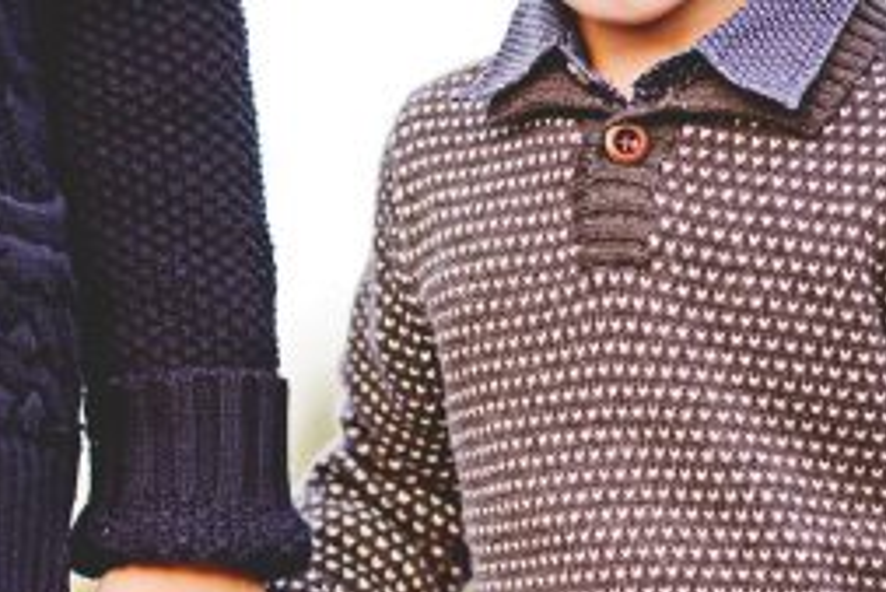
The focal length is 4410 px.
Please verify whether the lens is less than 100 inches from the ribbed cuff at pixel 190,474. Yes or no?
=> yes
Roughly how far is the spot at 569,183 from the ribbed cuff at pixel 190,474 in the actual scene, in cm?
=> Measured in 3D, the distance from the spot at 569,183 to the ribbed cuff at pixel 190,474 is 25 centimetres.
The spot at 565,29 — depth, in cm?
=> From the lens, the spot at 565,29 is about 199 centimetres away.
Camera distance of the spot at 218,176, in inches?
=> The spot at 218,176 lies at roughly 74 inches from the camera.
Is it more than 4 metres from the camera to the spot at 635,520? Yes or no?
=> no
